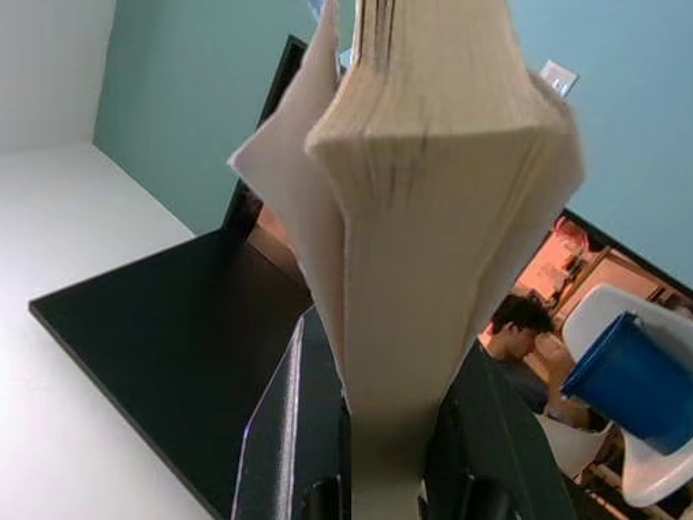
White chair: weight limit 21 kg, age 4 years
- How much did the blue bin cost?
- Can't tell from the photo
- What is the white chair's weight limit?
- 21 kg
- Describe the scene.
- A thick stack of cream pages, seen edge-on, fills the middle of a tilted view, with dark gripper parts below it. Behind it are a black panel, a white surface and blue-green walls. On the right, a dark-haired person sits near a white chair with a blue bin on it.
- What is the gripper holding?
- A thick book with cream pages
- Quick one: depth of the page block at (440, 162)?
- about 5.8 cm
